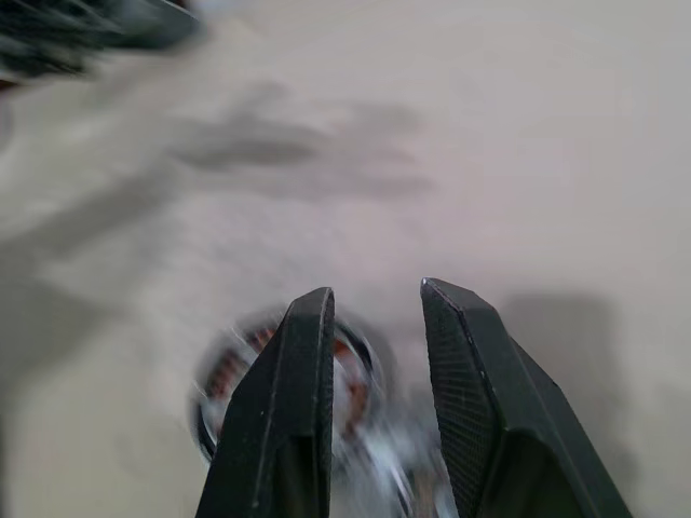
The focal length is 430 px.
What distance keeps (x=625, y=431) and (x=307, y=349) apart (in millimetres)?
148

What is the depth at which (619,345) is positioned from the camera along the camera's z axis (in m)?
0.18

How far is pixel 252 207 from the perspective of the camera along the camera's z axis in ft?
0.96

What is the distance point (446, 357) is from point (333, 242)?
0.18m

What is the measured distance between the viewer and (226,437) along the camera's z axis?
0.202 feet

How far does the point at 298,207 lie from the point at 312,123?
100 millimetres

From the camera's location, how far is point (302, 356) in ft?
0.23

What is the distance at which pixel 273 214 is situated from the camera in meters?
0.28

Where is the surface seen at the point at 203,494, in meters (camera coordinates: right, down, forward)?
(-0.018, 0.031, 0.056)

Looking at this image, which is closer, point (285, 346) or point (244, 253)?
point (285, 346)

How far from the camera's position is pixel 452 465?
0.08m

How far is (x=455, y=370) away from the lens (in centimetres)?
7.6

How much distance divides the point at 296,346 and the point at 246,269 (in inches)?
7.14

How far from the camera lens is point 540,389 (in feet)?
0.21

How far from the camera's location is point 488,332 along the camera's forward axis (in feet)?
0.24

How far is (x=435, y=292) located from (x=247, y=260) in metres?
0.18

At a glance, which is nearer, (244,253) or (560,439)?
(560,439)

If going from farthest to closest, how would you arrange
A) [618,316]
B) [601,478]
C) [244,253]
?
[244,253] > [618,316] > [601,478]

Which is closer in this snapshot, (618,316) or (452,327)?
(452,327)

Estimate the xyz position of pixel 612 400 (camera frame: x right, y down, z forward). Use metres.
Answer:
(0.106, 0.055, 0.163)

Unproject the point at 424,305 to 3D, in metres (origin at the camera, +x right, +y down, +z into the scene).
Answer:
(0.019, 0.011, 0.094)

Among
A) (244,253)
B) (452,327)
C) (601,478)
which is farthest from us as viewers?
(244,253)

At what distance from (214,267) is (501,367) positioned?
0.707ft
